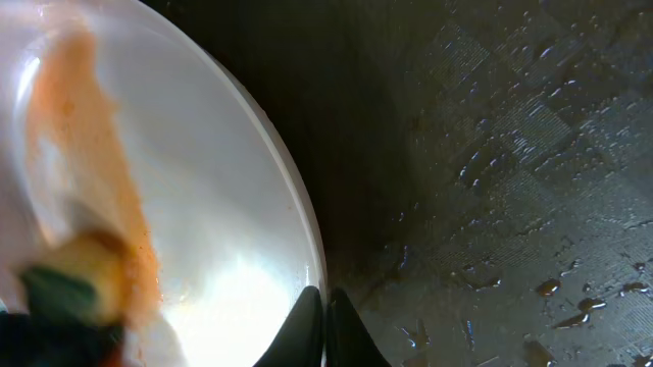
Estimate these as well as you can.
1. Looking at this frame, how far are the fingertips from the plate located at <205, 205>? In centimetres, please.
5.1
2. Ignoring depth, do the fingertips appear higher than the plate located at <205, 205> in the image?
no
